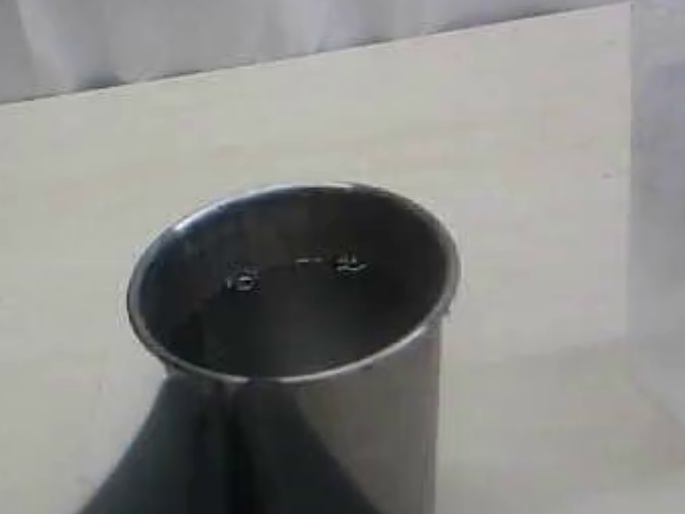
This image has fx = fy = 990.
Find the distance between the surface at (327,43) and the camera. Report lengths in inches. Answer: 26.7 inches
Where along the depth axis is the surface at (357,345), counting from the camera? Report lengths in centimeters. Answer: 30.0 centimeters
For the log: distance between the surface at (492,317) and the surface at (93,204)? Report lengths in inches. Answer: 9.4 inches
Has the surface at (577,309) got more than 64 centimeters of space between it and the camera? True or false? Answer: False
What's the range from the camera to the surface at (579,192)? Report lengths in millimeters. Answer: 498 millimeters
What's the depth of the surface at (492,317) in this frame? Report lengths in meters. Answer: 0.427 meters
